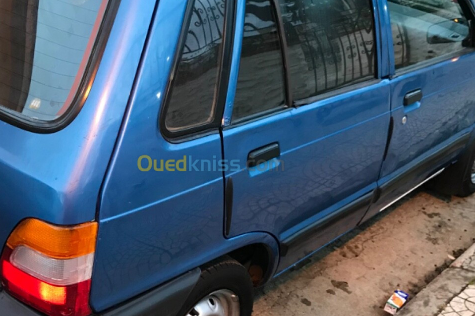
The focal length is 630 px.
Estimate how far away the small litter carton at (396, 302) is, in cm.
336.6
